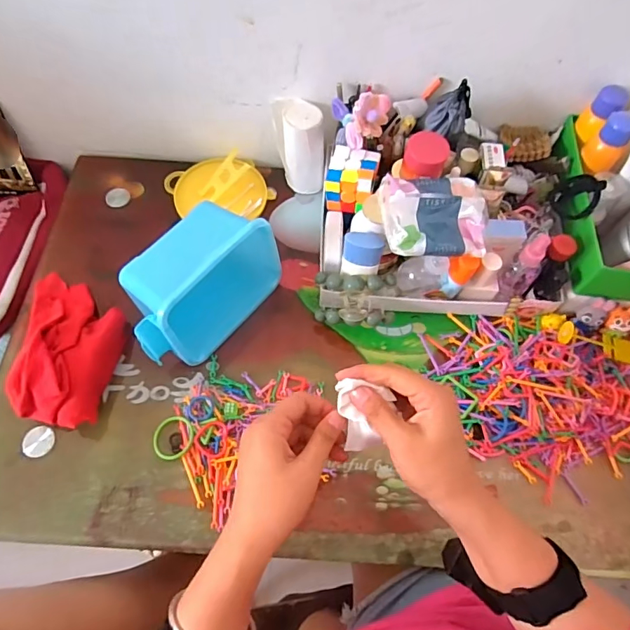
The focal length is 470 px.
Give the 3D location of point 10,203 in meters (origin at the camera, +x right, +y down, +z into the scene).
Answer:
(-0.461, -0.170, 0.712)

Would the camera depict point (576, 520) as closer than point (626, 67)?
Yes

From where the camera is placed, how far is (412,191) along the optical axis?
1.613 ft

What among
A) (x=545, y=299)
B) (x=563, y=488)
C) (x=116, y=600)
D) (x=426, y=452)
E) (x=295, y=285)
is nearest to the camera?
(x=426, y=452)

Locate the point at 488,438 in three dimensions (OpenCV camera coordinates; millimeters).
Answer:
(195, 139, 528)

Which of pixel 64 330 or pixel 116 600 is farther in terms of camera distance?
pixel 64 330

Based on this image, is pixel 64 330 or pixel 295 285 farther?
pixel 295 285

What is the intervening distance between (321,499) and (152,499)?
0.604ft

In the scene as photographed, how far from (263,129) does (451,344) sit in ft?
1.254

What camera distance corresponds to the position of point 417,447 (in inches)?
13.60

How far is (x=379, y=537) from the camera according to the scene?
1.624 ft

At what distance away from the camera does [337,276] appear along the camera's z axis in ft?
1.856

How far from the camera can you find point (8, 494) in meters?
0.505

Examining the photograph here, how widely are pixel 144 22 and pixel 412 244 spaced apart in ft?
1.386

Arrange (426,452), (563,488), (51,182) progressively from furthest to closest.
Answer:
(51,182), (563,488), (426,452)

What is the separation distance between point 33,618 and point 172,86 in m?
0.602

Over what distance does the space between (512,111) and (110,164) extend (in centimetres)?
58.2

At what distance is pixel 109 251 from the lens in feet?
2.157

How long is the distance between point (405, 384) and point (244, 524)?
15.5 cm

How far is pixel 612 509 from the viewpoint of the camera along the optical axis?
50.8cm

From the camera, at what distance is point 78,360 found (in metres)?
0.527

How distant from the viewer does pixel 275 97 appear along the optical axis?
1.979ft

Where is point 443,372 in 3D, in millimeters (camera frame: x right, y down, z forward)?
(156, 69, 568)
